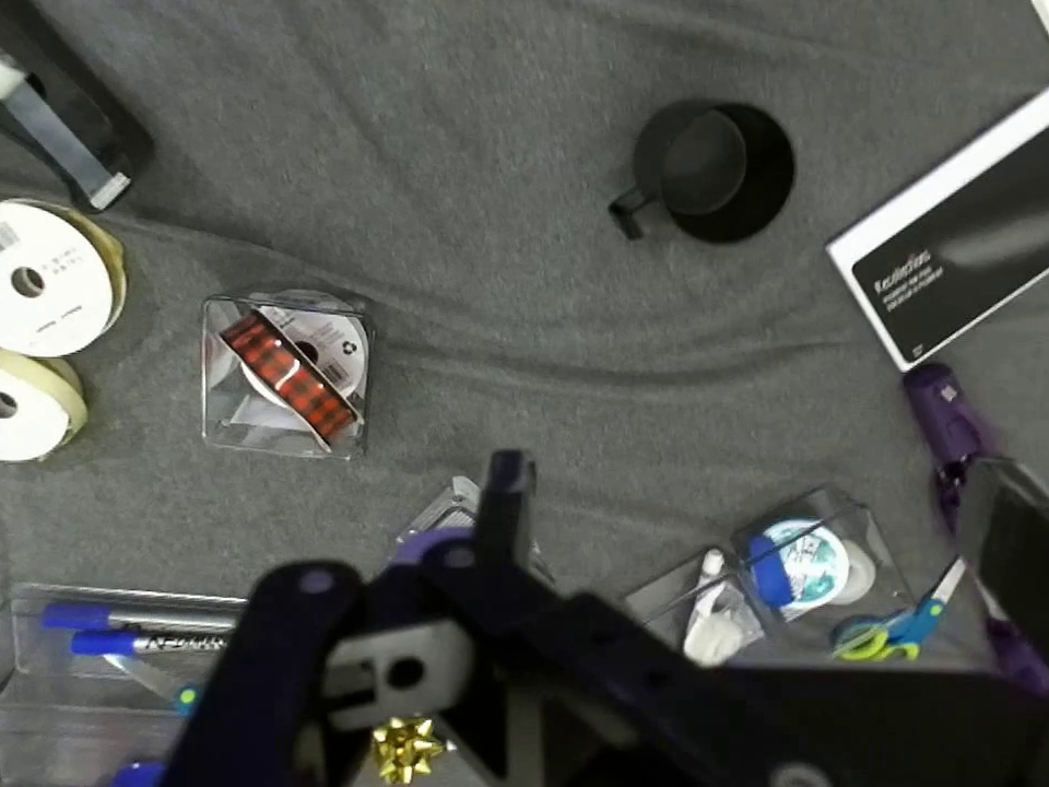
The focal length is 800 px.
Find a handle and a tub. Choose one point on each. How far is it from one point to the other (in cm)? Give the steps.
Handle: at (626, 209), depth ≈ 53.8 cm
Tub: at (230, 432), depth ≈ 58.4 cm
Gap across the image ≈ 32.5 cm
Depth gap = 58.4 - 53.8 = 4.6 cm
Straight-line distance = √(gap across the image² + depth gap²) = √(32.5² + 4.6²) = 32.8 cm
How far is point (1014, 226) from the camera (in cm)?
61.5
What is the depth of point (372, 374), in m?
0.591
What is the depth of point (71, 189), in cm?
46.7
